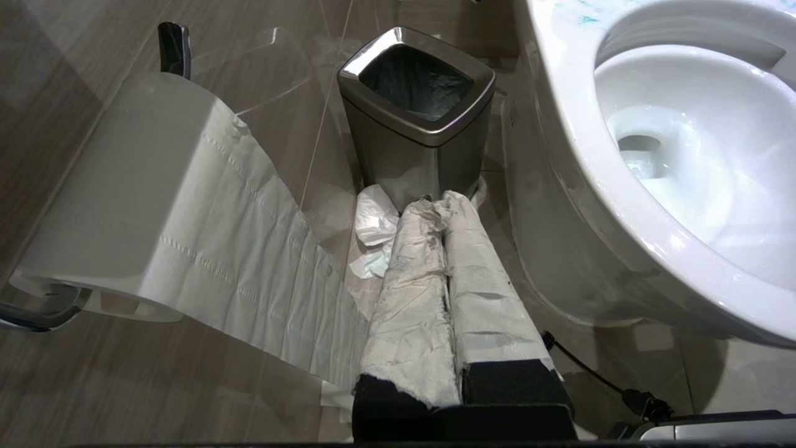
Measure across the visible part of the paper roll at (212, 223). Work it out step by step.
True size ≈ 10.6 cm
Opposite edges: (186, 315), (243, 122)
Apparent size = √((243 - 186)² + (315 - 122)²) = 201 px
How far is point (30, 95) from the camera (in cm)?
20.8
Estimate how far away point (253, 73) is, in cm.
45.0
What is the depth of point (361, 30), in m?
0.877
